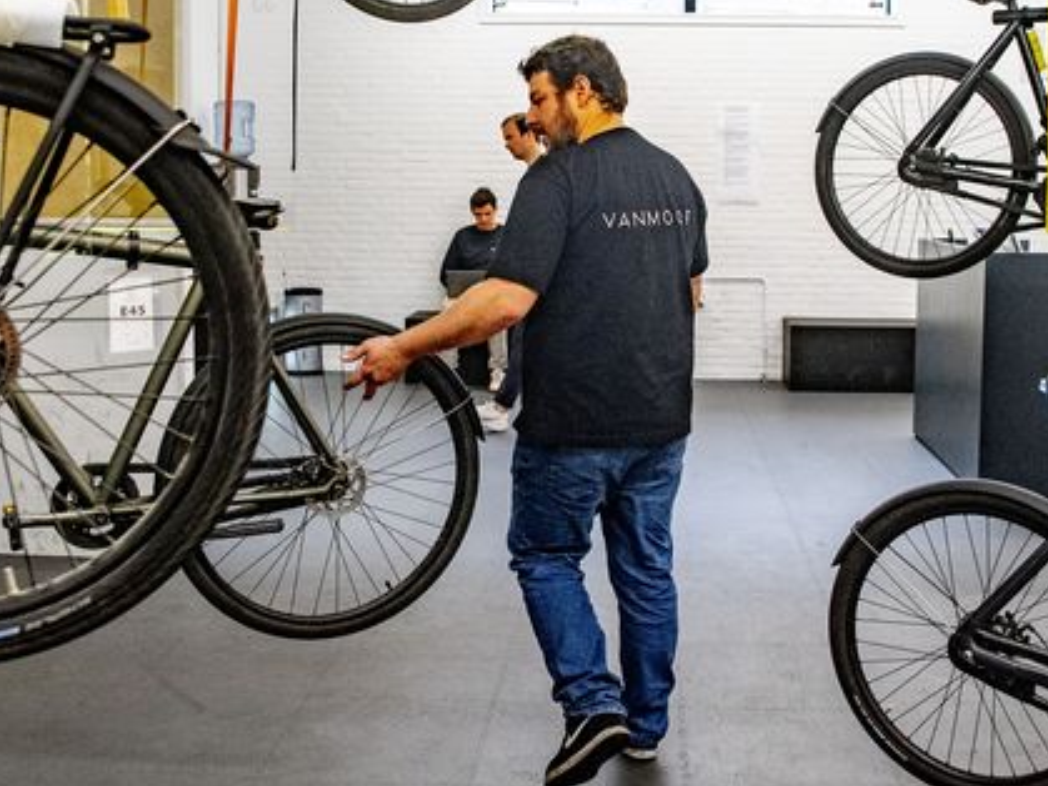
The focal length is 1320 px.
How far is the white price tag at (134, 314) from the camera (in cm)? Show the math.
Edges: (130, 273), (132, 353)
Actual size ≈ 26.7 cm
Size in pixels = √((132 - 130)² + (353 - 273)²) = 80 px
Depth = focal length · actual size / size in pixels = 1320 · 26.7 / 80 = 440.6 cm
